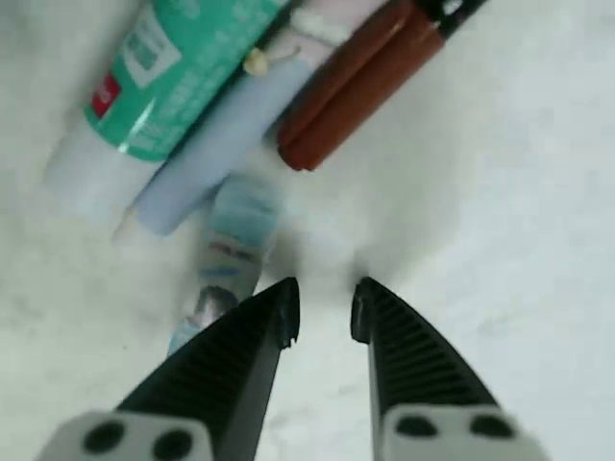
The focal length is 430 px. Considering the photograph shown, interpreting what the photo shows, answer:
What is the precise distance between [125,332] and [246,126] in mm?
107

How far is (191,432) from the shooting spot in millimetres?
74

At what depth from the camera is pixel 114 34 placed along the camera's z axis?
120 millimetres

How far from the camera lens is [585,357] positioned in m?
0.162

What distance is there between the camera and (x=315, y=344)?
17.3 cm

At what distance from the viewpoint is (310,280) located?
15.8 cm

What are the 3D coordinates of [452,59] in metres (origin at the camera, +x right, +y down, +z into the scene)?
(0.036, -0.046, 0.116)

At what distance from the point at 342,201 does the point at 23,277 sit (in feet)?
0.415

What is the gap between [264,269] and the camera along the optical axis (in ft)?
0.519

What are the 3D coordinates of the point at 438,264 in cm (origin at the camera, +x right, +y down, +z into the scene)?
(4.2, 1.2, 14.9)

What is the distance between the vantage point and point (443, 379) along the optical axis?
8.9 cm

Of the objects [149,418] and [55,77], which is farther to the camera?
[55,77]

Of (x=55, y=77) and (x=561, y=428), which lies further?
(x=561, y=428)

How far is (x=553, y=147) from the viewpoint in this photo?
4.95 inches

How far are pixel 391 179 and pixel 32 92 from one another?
112 mm

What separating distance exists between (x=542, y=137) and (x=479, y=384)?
0.248ft

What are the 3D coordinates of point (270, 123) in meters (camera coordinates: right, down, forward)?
(-0.013, -0.030, 0.121)

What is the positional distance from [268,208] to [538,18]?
3.47 inches

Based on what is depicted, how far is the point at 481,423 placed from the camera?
0.250ft

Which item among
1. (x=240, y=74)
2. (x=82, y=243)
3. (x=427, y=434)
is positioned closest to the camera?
(x=427, y=434)

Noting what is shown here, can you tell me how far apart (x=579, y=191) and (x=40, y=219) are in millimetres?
178

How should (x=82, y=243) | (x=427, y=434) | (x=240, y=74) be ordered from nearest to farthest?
(x=427, y=434)
(x=240, y=74)
(x=82, y=243)

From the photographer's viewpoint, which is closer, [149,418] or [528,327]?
[149,418]
